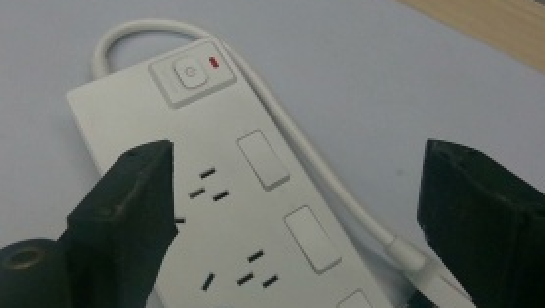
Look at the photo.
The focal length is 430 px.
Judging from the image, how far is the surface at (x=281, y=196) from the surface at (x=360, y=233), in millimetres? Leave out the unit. 53
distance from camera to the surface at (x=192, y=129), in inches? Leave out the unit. 8.2
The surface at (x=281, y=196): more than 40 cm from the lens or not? No.
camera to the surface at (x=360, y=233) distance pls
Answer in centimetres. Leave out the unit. 22.7
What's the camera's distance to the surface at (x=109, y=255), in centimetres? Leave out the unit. 6.8
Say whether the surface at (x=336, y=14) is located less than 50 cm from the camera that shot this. Yes.
